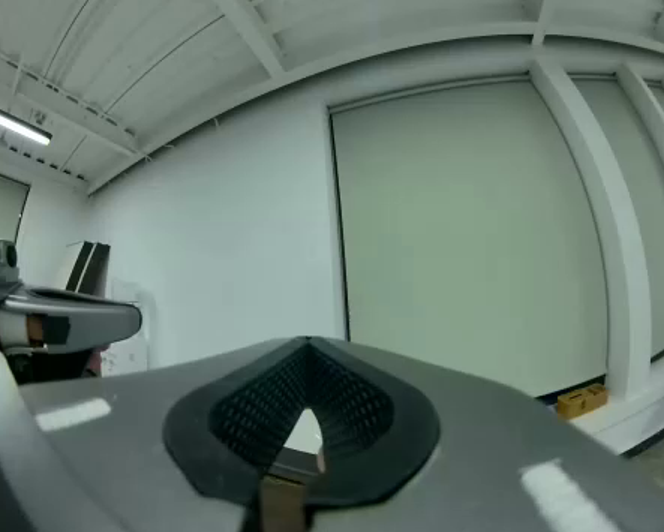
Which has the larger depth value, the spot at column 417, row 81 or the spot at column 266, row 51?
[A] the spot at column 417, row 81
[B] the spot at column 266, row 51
A
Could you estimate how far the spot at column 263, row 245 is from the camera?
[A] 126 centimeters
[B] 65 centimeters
A
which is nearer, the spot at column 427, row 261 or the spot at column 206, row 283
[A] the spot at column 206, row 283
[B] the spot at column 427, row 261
B
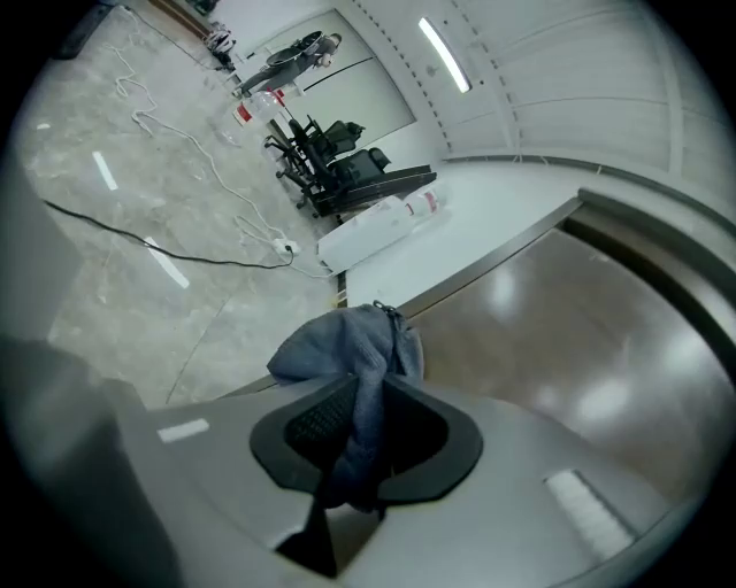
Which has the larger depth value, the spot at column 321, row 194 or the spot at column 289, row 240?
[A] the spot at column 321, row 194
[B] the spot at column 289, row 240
A
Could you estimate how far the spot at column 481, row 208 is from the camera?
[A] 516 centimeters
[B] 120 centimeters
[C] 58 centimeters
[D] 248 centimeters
B
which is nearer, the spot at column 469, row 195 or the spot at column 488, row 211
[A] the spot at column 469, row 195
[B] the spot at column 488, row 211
B
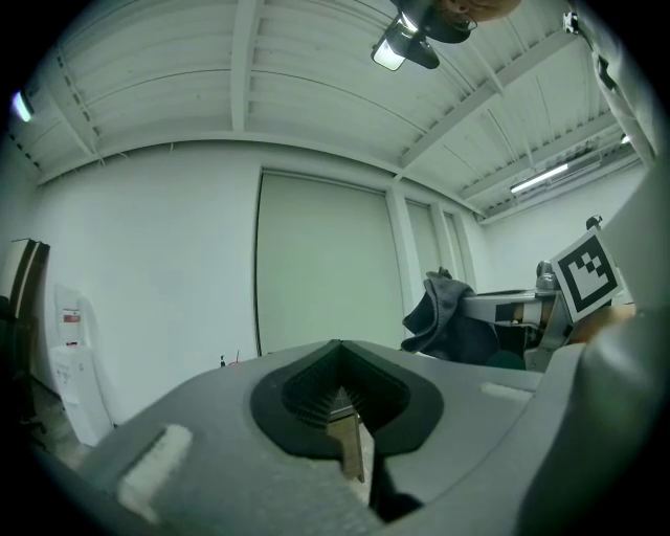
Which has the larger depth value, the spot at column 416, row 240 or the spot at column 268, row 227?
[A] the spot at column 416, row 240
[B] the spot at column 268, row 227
A
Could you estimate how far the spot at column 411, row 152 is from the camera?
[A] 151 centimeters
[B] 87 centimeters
A
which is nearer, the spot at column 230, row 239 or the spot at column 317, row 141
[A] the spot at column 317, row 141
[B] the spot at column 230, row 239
B
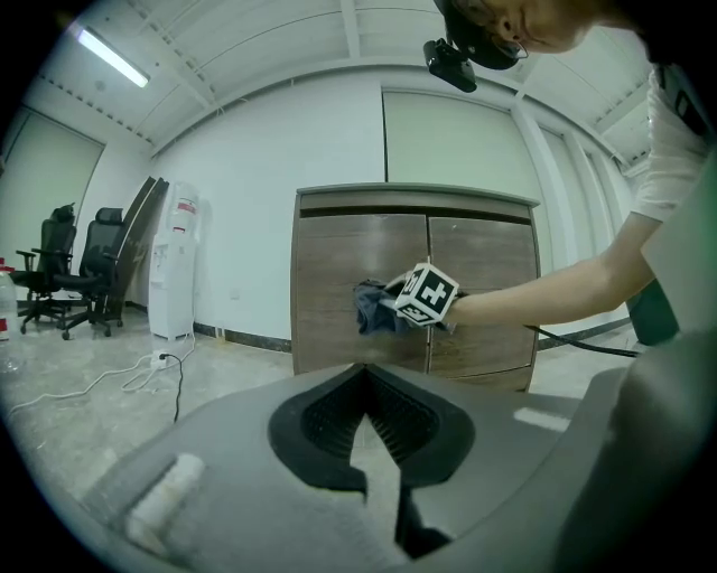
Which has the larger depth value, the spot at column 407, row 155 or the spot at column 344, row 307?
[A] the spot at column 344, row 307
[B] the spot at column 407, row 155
B
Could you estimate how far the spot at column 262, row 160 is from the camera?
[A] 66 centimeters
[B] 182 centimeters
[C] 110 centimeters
C
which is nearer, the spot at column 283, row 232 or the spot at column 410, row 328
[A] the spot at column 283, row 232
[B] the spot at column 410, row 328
B
